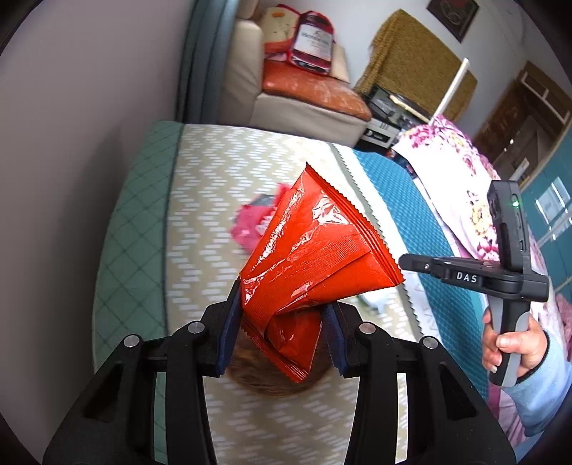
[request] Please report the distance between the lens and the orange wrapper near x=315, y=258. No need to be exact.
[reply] I'd estimate 99 millimeters.
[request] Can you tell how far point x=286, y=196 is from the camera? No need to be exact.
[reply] Approximately 118 millimeters.
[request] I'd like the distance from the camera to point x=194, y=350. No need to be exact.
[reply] About 63 millimeters.
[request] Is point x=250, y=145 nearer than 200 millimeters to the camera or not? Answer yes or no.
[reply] No.
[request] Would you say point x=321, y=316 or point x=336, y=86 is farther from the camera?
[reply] Probably point x=336, y=86.
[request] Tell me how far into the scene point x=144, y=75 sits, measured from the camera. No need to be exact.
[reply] Close to 361 millimeters.
